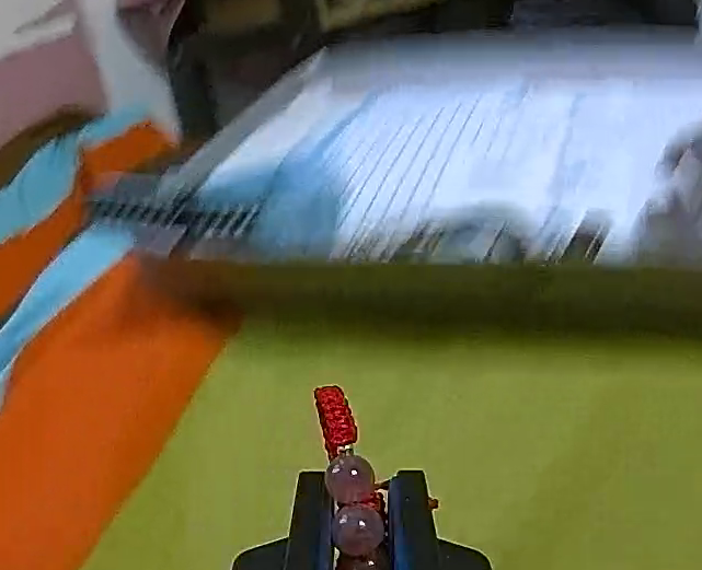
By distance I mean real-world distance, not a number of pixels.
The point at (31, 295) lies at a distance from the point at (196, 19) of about 0.88m.
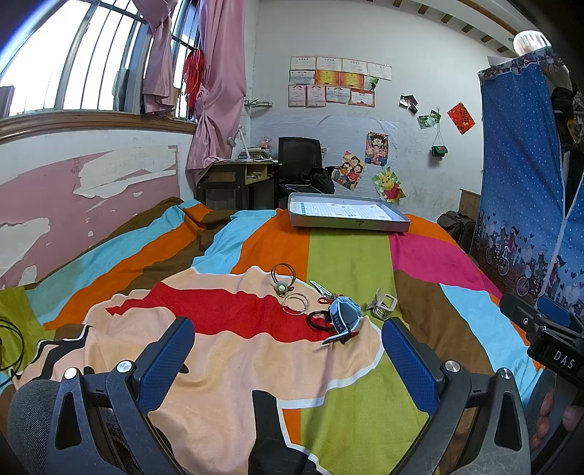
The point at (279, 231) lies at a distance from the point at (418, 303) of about 0.39m.
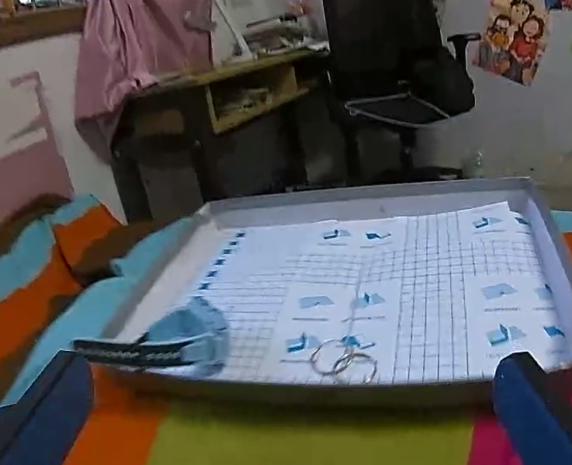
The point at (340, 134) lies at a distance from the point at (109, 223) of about 1.45m.
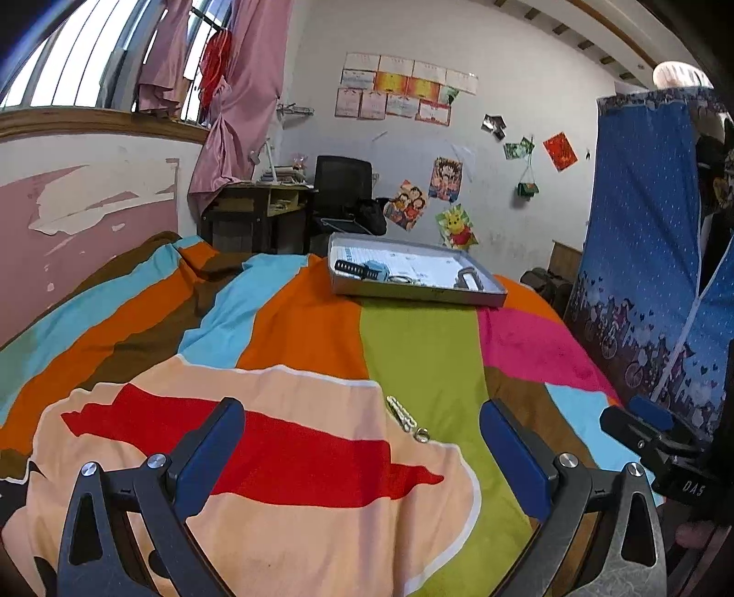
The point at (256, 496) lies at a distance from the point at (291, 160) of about 2.41m.
